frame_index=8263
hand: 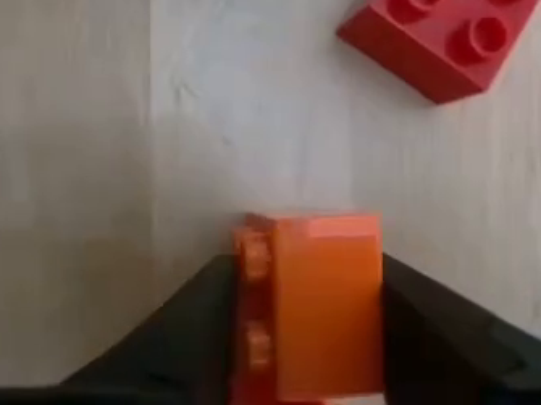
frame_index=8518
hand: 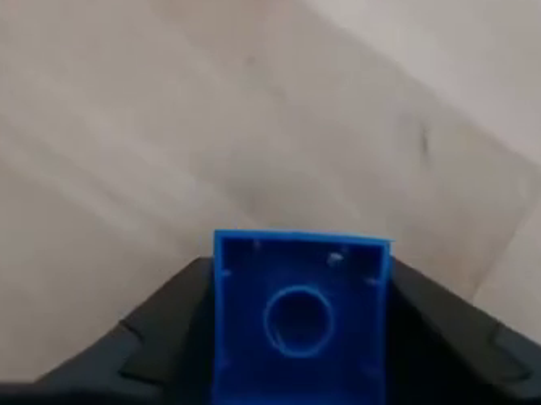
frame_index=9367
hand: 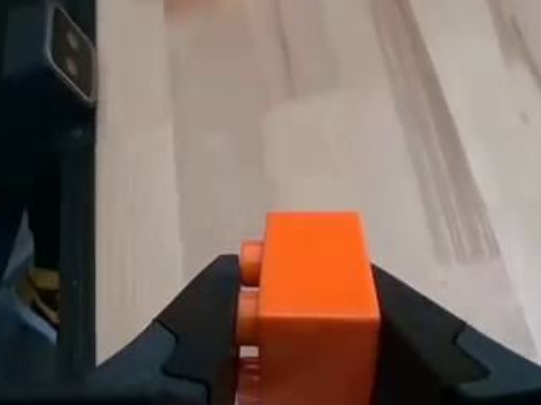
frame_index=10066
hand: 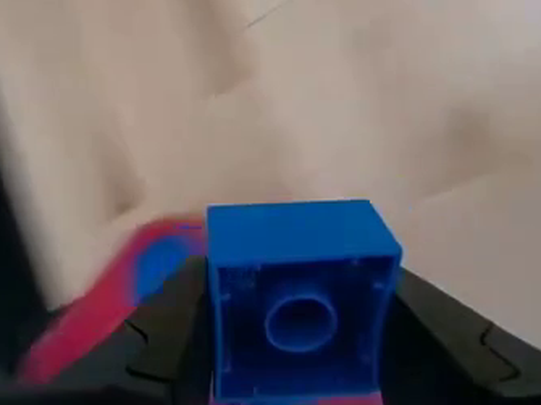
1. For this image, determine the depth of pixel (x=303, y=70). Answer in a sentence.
Pixel (x=303, y=70) sits 0.217 meters from the camera.
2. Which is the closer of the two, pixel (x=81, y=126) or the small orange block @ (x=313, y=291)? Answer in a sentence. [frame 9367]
In the comparison between pixel (x=81, y=126) and the small orange block @ (x=313, y=291), the closer to the camera is the small orange block @ (x=313, y=291).
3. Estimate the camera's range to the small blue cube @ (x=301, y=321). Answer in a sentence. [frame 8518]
Measured from the camera, the small blue cube @ (x=301, y=321) is 0.096 meters away.
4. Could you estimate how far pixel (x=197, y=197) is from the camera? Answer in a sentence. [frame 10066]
The distance between the camera and pixel (x=197, y=197) comes out to 0.253 meters.
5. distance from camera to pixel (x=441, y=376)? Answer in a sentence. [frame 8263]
The picture puts pixel (x=441, y=376) at a depth of 0.068 meters.
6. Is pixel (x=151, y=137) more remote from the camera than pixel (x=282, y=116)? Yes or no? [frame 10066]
Yes.
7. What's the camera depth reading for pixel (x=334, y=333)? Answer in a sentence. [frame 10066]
Pixel (x=334, y=333) appears at a camera distance of 0.091 meters.
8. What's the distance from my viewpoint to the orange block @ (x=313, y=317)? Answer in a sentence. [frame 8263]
From the lens, the orange block @ (x=313, y=317) is about 0.088 meters away.
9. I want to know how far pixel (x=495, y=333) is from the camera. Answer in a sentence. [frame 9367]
In camera coordinates, pixel (x=495, y=333) has a depth of 0.216 meters.
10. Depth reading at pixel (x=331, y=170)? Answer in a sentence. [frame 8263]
Pixel (x=331, y=170) lies at roughly 0.122 meters from the camera.
